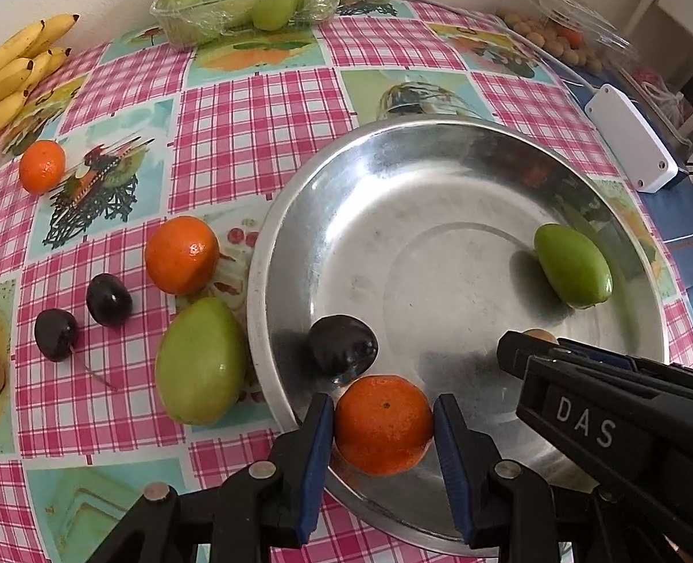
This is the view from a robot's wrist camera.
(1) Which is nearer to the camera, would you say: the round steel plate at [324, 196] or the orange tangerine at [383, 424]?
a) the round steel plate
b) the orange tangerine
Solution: b)
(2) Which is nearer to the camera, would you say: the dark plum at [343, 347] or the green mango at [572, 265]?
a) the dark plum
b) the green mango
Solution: a)
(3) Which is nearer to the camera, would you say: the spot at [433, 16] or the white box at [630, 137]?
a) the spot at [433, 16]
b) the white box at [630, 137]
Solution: b)
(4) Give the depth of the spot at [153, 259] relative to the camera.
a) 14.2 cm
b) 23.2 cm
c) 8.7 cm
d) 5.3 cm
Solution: a)
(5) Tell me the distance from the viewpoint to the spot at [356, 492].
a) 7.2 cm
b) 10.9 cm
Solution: b)
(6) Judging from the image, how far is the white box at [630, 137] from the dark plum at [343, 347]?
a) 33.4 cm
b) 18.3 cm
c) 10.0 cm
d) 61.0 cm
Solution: a)
